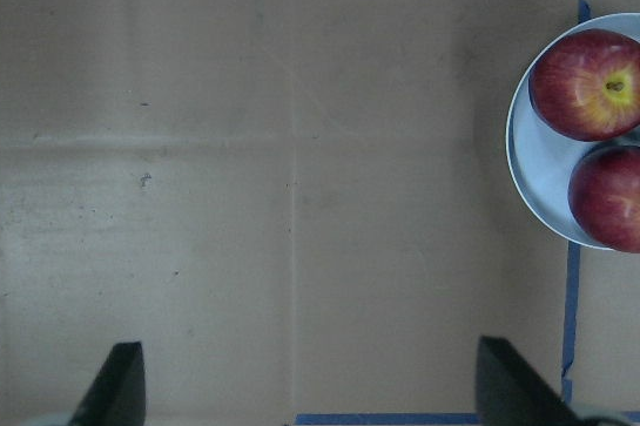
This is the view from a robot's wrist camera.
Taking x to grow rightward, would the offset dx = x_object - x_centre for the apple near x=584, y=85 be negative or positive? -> positive
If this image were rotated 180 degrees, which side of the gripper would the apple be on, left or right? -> left
